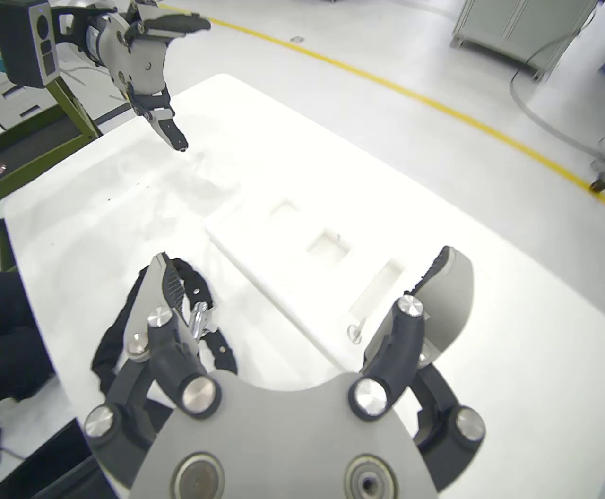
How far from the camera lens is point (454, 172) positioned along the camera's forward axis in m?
1.25

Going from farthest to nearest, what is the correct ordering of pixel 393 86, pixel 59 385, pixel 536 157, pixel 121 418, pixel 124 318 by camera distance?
pixel 393 86
pixel 536 157
pixel 59 385
pixel 124 318
pixel 121 418

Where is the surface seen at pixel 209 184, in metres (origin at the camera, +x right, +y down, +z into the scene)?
(-0.155, -0.102, 0.416)

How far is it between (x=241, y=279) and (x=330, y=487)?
30.3 cm

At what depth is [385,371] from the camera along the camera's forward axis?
0.213ft

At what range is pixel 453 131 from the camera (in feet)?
4.65

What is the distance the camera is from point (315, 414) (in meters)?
0.06

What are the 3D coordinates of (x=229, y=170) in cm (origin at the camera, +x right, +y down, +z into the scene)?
(-12.3, -13.2, 43.0)

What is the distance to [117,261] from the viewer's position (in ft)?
1.15

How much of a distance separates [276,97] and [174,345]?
1.85m

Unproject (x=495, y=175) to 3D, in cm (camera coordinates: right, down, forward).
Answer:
(118.0, -38.1, 124.8)

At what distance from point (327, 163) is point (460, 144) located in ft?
4.68

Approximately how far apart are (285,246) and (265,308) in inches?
3.52

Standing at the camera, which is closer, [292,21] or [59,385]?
[59,385]

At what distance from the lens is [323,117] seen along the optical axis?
1489 millimetres

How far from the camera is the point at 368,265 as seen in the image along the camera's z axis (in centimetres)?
30.3

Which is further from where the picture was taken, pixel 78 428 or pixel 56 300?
pixel 78 428

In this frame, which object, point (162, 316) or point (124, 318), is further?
point (124, 318)

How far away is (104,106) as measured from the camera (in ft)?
4.82

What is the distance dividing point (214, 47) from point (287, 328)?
102.56 inches

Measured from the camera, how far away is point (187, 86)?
5.540 ft

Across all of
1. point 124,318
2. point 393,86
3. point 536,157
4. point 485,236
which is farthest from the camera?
point 393,86

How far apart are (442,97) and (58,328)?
2.27 m
